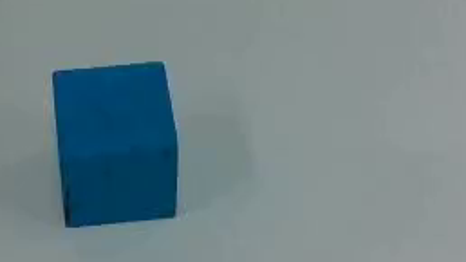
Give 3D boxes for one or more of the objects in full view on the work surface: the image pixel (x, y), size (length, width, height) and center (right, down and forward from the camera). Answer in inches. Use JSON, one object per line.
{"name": "blue cube", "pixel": [116, 131], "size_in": [1.9, 1.9, 2.1], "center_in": [-2.0, 0.4, 18.7]}

